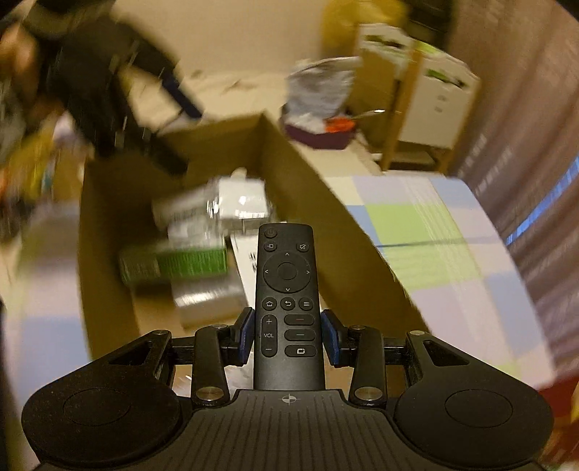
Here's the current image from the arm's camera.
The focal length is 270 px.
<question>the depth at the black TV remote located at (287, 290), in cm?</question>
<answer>13.2 cm, roughly.</answer>
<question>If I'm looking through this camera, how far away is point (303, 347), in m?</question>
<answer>It's 0.115 m away.</answer>
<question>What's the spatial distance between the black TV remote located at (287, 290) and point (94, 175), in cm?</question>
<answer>About 24.5 cm, straight-line.</answer>
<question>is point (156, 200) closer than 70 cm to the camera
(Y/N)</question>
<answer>Y</answer>
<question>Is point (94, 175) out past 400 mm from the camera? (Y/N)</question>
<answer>N</answer>
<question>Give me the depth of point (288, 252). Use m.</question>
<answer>I'd say 0.145 m.</answer>
